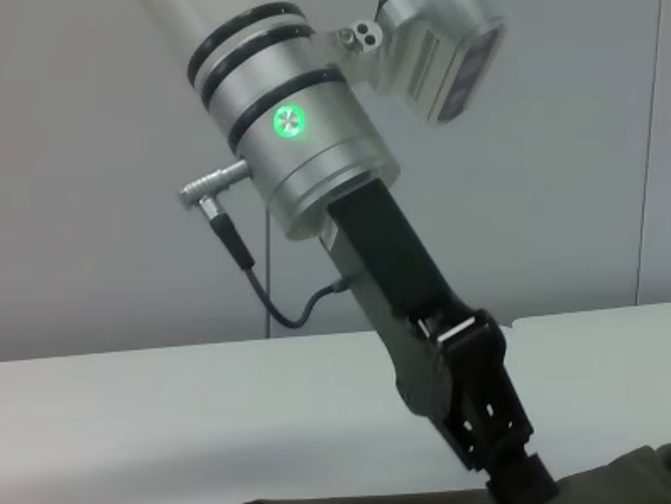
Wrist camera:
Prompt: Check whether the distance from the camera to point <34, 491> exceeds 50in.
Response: no

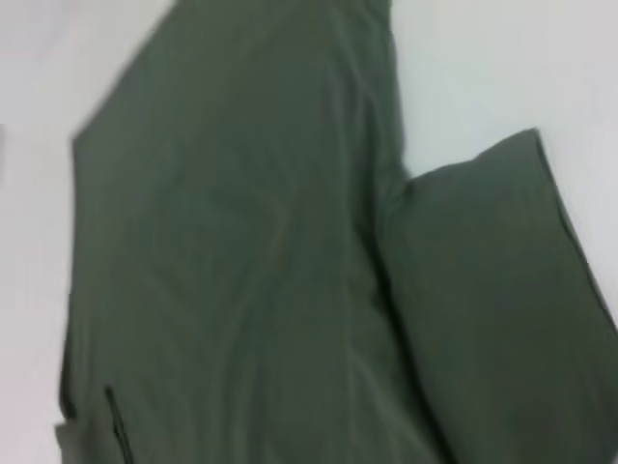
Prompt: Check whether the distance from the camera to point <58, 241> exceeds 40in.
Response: no

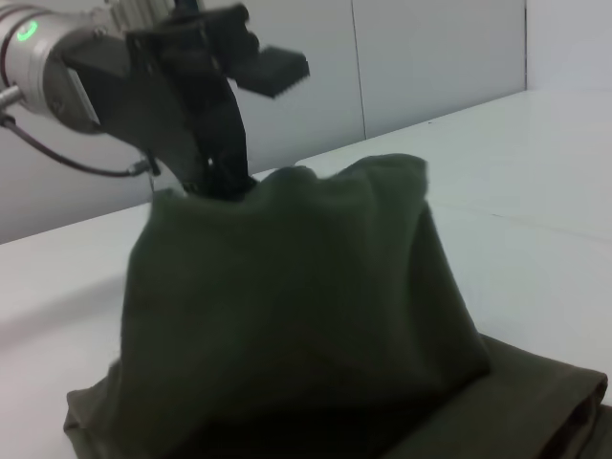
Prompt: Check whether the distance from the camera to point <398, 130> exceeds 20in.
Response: yes

